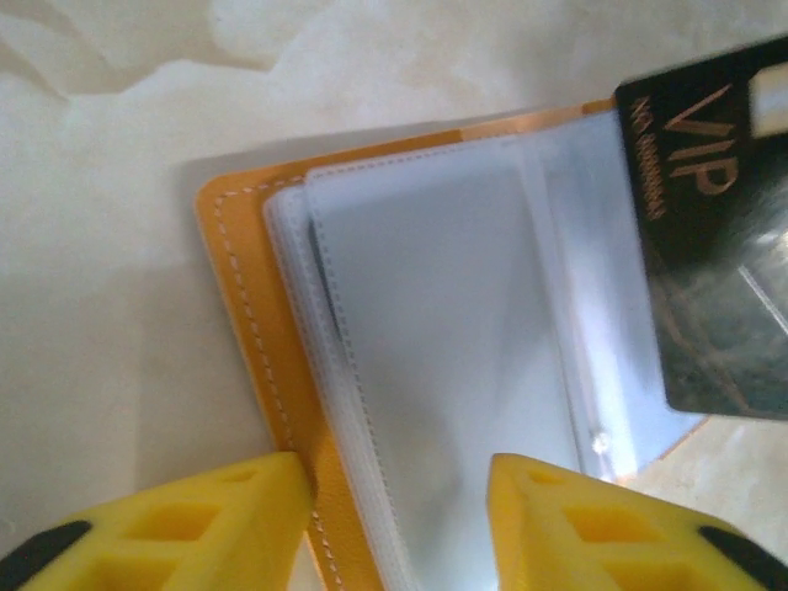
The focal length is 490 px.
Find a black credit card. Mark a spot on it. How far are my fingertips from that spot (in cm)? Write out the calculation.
Where the fingertips would meet: pixel (390, 476), depth ≈ 9.4 cm
Black credit card: pixel (720, 234), depth ≈ 10.1 cm
Ahead = object depth − fingertip depth = 10.1 − 9.4 = 0.7 cm
Right of the fingertips ≈ 7.0 cm
Down from the fingertips ≈ -4.8 cm
Straight-line distance = √(ahead² + right² + down²) = √(0.7² + 7.0² + (-4.8)²) = 8.5 cm
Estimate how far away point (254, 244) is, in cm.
8.3
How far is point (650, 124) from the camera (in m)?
0.10
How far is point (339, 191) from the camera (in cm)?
8.5
